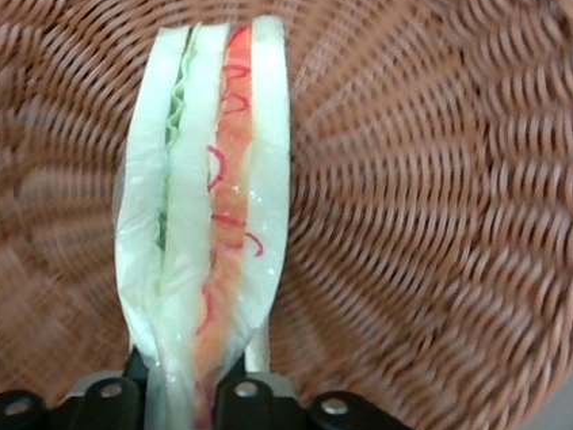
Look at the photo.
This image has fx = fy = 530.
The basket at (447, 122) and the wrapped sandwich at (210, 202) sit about 12.7cm from each other.
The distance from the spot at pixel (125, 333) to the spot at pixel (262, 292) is 14.3cm.
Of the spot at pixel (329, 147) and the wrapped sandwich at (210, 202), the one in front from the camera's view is the wrapped sandwich at (210, 202).
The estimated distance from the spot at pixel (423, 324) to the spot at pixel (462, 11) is 13.9cm.
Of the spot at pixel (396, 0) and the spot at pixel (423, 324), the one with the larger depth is the spot at pixel (423, 324).
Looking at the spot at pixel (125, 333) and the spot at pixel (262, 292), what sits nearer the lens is the spot at pixel (262, 292).
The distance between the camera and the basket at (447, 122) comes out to 23.2cm.
